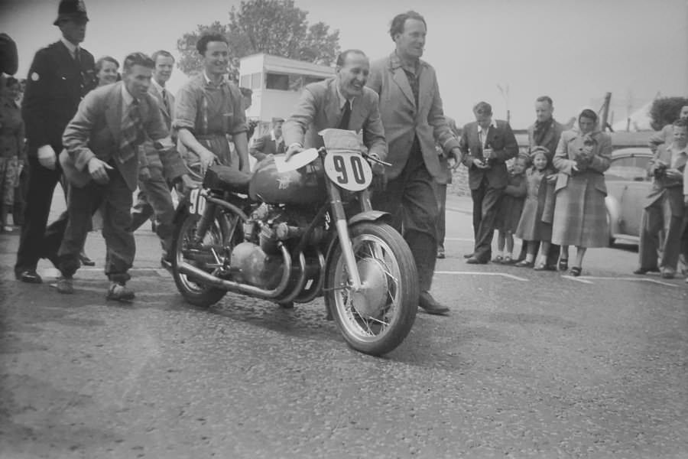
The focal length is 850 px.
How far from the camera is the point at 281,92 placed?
16.3ft

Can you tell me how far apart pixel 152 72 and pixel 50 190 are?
102 centimetres

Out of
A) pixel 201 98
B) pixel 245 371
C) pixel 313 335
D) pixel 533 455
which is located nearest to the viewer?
pixel 533 455

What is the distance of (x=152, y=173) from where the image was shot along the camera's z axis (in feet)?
20.0

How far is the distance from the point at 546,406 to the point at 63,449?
74.6 inches

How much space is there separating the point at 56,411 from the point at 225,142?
3.15 meters

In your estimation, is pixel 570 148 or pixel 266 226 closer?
pixel 266 226

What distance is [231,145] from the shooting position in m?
5.97

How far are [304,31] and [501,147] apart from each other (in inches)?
209

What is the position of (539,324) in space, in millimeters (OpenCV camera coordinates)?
(1228, 598, 5367)

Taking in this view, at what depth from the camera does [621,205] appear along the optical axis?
11.4 m

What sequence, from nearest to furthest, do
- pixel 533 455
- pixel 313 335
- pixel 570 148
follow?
pixel 533 455, pixel 313 335, pixel 570 148

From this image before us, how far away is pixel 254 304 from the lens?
5.38 metres

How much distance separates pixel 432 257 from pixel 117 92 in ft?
7.26

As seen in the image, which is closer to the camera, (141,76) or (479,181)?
(141,76)

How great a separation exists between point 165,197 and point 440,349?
2652 mm

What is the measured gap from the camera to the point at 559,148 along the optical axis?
8883 mm

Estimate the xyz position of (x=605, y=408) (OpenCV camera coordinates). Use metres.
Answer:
(1.08, 0.74, 3.54)

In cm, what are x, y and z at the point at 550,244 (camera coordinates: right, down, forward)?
(216, 16, 897)

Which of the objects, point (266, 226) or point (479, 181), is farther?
point (479, 181)

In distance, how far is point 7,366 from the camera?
11.3ft

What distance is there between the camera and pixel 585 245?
28.0ft

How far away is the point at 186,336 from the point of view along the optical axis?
431 centimetres
